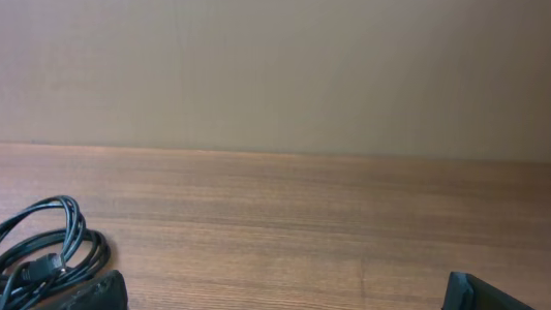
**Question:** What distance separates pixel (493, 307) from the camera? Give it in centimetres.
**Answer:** Somewhere near 7.3 centimetres.

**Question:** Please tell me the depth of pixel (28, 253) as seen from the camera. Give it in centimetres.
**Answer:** Maybe 38.4 centimetres.

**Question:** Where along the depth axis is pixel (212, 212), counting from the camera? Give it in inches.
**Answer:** I'd estimate 18.0 inches.

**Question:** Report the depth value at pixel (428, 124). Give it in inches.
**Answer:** I'd estimate 23.5 inches.

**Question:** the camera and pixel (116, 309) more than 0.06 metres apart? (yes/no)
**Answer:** Yes.

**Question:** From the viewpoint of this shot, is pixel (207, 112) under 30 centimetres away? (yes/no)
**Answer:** No.

